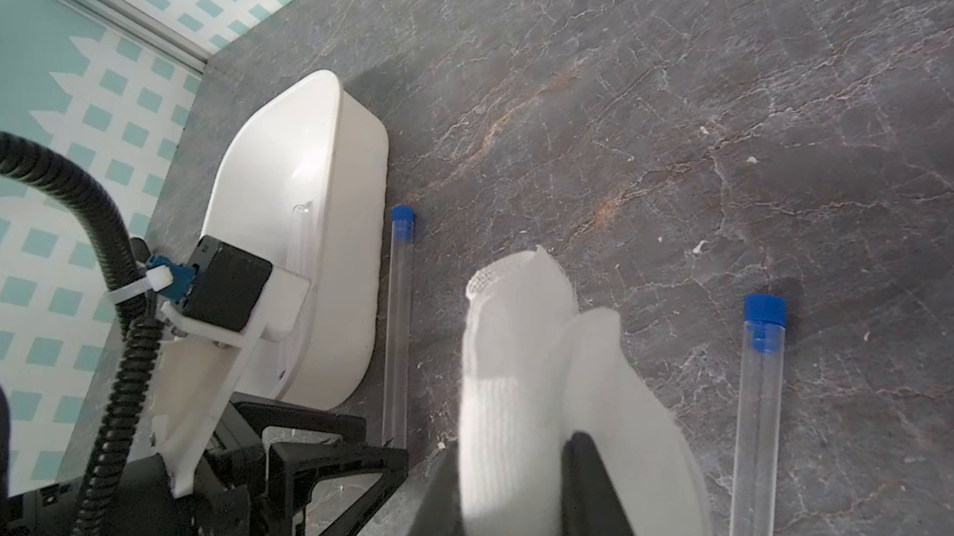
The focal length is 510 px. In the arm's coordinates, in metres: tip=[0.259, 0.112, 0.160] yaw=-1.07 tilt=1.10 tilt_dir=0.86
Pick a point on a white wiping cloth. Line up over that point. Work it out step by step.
White wiping cloth: at (541, 400)
Where the gripper would land: (727, 497)
Offset right in the image ≈ 0.018 m, after correcting for the viewing angle (in raw pixels, the point is left of the landing spot)
Offset up in the image ≈ 0.010 m
Image right, in the arm's axes = (cos(yaw), sin(yaw)) = (cos(-1.07), sin(-1.07)) = (0.480, -0.877)
Image up, in the arm's axes = (-sin(yaw), cos(yaw)) = (0.877, 0.480)
Move = offset right × image right + offset up × image up = 0.018 × (0.480, -0.877) + 0.010 × (0.877, 0.480) = (0.017, -0.011) m
Target = tip + move = (0.259, 0.112) + (0.017, -0.011) = (0.276, 0.101) m
Length of the move = √(0.017² + (-0.011)²) = 0.02025 m
Lined up before the move (within 0.02 m)? 0.02025 ≥ 0.02, so no
